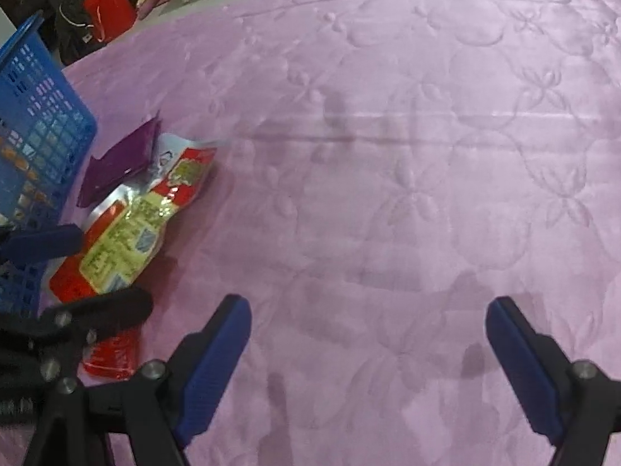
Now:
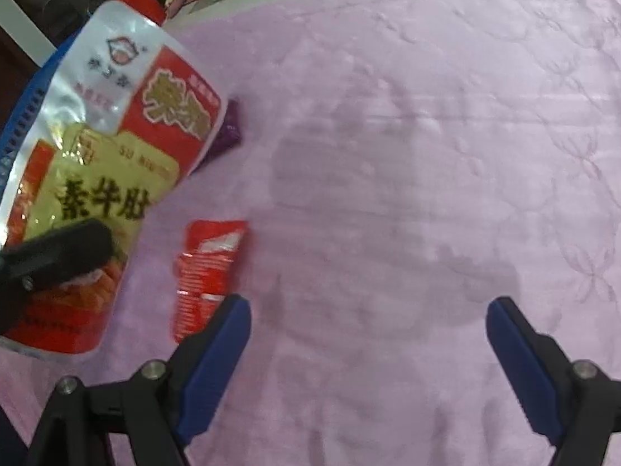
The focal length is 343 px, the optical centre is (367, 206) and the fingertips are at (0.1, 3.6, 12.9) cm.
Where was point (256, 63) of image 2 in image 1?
[189, 71]
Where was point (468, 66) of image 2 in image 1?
[426, 75]
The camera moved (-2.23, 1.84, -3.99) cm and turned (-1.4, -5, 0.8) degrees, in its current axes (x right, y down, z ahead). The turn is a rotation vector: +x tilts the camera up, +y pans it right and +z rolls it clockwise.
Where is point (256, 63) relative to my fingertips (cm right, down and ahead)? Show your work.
Match in image 1: (189, 71)
Lens distortion: too large to triangulate
Depth ≈ 27.6 cm
Right of the camera ≈ -9.9 cm
Down from the camera ≈ -12.8 cm
From the fingertips = (right, down, depth) - fingertips = (-9.9, -12.8, 27.6) - (0.1, 3.6, 12.9) = (-10.0, -16.4, 14.7) cm
Is that point where the fingertips would close? no
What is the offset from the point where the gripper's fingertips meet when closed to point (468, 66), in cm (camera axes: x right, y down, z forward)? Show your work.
Match in image 1: (426, 75)
Lens distortion: too large to triangulate
Depth ≈ 21.7 cm
Right of the camera ≈ 7.0 cm
Down from the camera ≈ -9.8 cm
From the fingertips = (right, down, depth) - fingertips = (7.0, -9.8, 21.7) - (0.1, 3.6, 12.9) = (6.9, -13.4, 8.8) cm
Is that point where the fingertips would close? no
